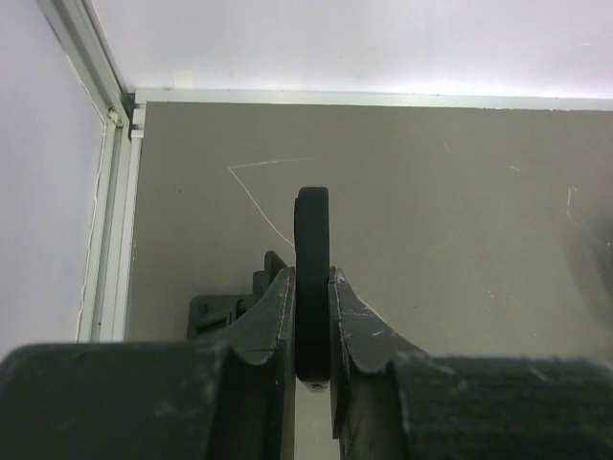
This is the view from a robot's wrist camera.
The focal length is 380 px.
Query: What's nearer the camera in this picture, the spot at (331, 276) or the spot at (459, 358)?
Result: The spot at (459, 358).
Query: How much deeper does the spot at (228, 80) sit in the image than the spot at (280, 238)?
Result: Approx. 2.8 in.
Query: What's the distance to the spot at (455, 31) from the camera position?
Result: Approx. 16.3 in.
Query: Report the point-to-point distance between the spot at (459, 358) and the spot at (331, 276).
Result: Approx. 3.9 in.
